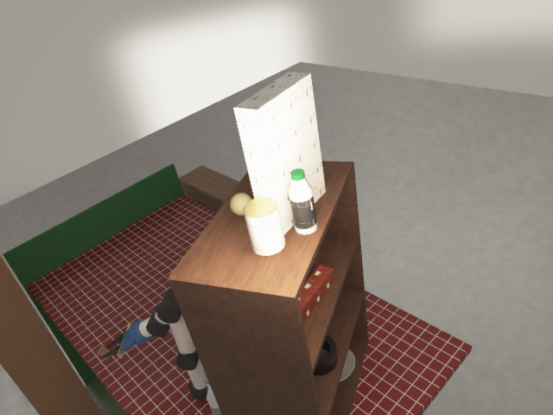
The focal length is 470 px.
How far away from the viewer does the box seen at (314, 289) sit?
The distance from the camera to the box seen at (314, 289) comes out to 46.7 inches.
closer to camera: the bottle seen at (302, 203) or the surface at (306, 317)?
Between the bottle seen at (302, 203) and the surface at (306, 317), the one that comes first in depth is the bottle seen at (302, 203).
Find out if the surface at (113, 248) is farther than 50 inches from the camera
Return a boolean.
true
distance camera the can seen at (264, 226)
The can seen at (264, 226) is at a depth of 37.9 inches.
